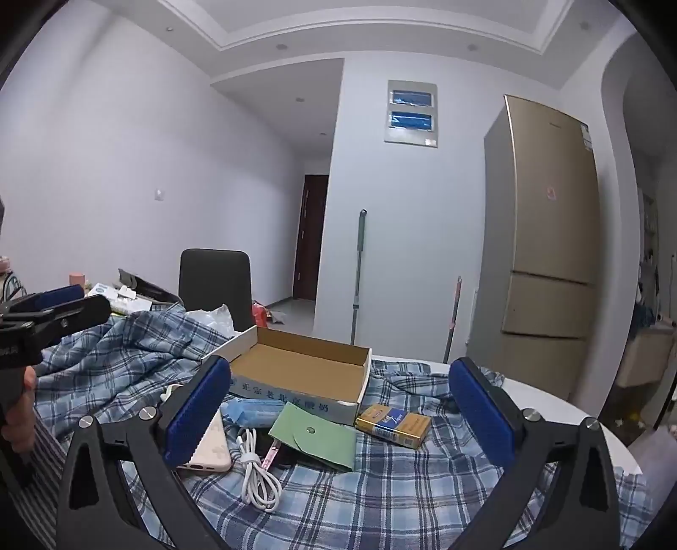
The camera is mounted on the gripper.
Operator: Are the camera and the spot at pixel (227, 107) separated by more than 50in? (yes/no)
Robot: yes
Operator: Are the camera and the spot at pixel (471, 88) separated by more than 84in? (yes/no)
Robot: no
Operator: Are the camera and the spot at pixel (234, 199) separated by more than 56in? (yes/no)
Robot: yes
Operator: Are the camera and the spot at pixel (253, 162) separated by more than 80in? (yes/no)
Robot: yes
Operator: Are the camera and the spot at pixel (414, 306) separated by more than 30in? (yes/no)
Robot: yes
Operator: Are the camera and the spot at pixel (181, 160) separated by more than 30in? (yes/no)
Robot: yes
